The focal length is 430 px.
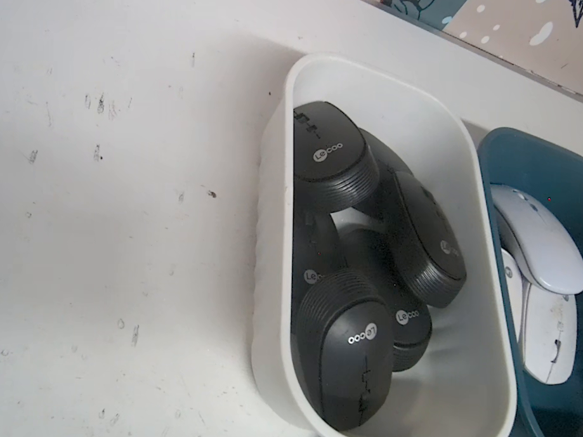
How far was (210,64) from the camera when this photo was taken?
35.3 cm

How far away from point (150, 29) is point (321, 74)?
14.0 cm

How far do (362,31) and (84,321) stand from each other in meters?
0.380

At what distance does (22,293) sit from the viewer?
21.9 centimetres

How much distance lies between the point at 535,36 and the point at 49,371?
637mm

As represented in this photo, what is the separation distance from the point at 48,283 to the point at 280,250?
13.7 centimetres

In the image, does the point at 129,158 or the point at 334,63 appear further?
the point at 334,63

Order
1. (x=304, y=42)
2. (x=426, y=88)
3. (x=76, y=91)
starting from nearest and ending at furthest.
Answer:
(x=76, y=91) < (x=304, y=42) < (x=426, y=88)

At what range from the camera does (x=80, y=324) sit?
22.9 cm

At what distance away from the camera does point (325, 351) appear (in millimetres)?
247

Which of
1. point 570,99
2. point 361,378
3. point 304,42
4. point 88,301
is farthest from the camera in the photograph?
point 570,99

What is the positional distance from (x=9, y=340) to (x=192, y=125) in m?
0.188

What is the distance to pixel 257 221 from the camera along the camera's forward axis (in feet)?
1.038

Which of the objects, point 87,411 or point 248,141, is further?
point 248,141

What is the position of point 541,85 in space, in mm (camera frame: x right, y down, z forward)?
(292, -146, 594)

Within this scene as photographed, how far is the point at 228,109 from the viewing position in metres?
0.343

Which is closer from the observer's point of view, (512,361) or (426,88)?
(512,361)

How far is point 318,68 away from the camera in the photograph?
32.3 centimetres

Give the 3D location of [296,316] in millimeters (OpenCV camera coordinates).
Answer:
(1, 55, 255)

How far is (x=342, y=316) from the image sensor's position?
0.248 m

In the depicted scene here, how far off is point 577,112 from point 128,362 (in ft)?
2.001

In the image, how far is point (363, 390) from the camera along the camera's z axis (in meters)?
0.263

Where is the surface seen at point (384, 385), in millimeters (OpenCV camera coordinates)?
(55, 98, 274)
